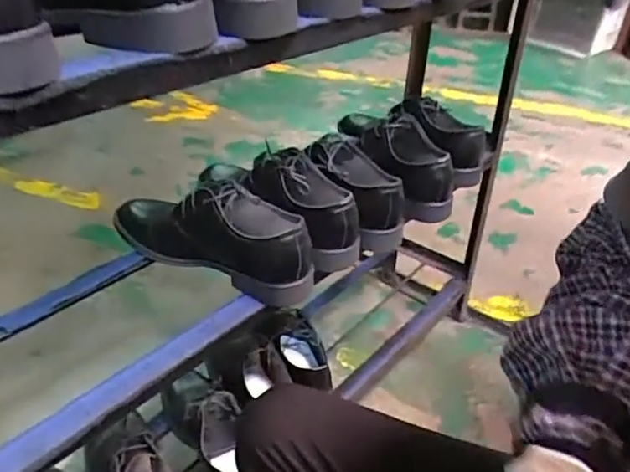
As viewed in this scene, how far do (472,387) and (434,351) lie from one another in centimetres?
11.8

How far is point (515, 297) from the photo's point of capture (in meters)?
1.32

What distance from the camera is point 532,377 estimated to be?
0.31 meters

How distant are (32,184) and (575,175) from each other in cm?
191.5

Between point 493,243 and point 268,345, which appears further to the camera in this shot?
point 493,243

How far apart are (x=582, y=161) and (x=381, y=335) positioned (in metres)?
1.20

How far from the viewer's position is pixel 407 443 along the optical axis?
1.678 ft

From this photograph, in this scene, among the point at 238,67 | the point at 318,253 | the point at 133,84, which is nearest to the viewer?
the point at 133,84

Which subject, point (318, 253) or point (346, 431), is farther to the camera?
point (318, 253)

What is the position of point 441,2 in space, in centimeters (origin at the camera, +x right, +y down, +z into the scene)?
(15.8, -29.2, 68.5)

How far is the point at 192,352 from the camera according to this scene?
56.4 cm

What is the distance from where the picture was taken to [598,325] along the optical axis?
0.28 m

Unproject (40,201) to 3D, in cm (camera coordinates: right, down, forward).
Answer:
(-90.6, -11.5, 180.6)

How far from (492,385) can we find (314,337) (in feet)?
1.34

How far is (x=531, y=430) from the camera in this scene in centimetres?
24.6

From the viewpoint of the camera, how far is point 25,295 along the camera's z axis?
1593 millimetres

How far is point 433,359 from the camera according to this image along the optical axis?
3.741ft

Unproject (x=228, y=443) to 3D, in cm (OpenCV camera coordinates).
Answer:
(-12.5, 29.8, 78.6)

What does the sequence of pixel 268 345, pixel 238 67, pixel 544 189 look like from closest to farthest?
pixel 238 67, pixel 268 345, pixel 544 189

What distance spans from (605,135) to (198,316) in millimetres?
1863

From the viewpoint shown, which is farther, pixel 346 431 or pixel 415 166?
pixel 415 166

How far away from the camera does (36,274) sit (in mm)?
1580

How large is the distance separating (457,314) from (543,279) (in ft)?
0.96
